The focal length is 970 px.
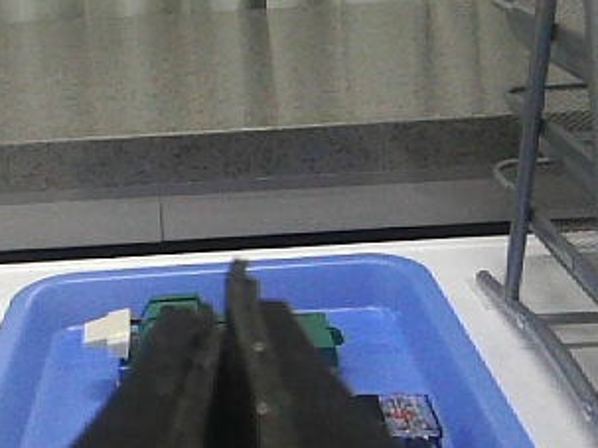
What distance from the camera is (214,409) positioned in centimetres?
10.4

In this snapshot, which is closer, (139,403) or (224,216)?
(139,403)

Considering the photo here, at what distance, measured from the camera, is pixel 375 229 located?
2.509 feet

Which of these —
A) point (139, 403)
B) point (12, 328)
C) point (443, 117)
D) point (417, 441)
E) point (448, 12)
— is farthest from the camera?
point (448, 12)

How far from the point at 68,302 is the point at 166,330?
1.734ft

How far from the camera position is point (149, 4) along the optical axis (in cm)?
128.4

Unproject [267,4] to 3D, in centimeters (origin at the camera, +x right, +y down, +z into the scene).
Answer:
(-4.2, -29.9, 130.1)

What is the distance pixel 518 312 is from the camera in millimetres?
605

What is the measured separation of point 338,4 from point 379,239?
61.3 cm

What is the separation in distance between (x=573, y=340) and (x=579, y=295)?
0.058m

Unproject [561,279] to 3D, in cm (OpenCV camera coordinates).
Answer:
(17.2, 3.5, 66.1)

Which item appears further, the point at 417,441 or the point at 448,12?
the point at 448,12

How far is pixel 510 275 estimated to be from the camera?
0.621 metres

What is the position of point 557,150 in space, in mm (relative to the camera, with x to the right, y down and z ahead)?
(140, -40, 540)

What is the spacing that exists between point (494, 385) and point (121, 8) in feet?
3.065

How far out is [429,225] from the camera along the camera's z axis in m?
0.767

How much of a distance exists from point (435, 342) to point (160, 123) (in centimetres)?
30.3

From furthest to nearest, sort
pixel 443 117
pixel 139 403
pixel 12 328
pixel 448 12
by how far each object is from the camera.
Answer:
pixel 448 12
pixel 443 117
pixel 12 328
pixel 139 403

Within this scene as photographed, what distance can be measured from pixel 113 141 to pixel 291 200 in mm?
144

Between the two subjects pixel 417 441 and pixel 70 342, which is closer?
pixel 417 441

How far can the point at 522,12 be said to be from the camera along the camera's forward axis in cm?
57.0

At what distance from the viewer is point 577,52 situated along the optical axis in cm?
49.3

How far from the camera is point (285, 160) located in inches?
28.77
